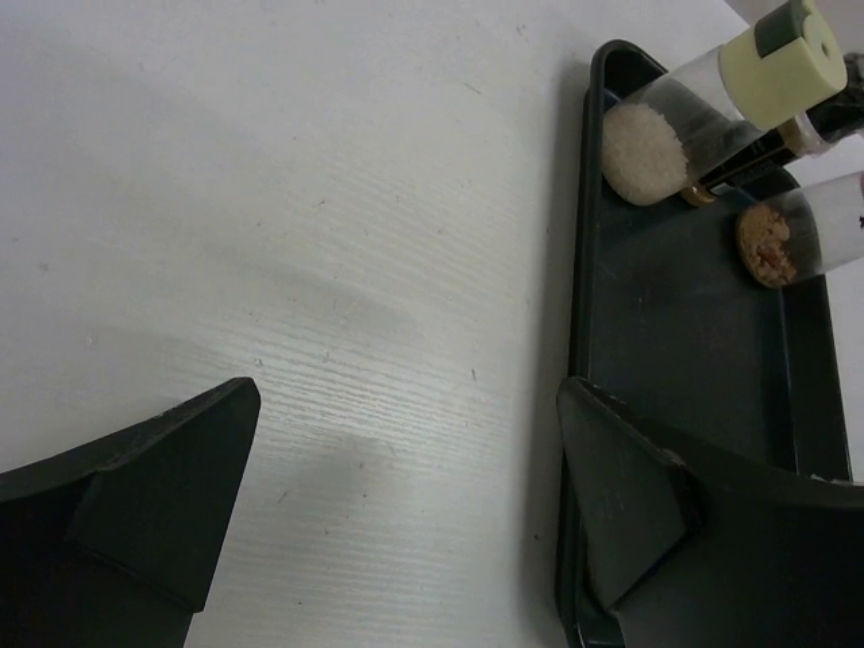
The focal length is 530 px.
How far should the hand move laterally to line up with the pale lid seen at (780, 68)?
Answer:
right 163 millimeters
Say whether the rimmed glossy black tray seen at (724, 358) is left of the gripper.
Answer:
no
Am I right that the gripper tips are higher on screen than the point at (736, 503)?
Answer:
yes
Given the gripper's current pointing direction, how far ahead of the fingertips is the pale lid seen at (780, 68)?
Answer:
around 153 millimeters
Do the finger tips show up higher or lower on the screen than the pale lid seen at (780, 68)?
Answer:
lower
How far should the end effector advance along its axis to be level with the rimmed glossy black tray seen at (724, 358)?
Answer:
around 114 millimeters
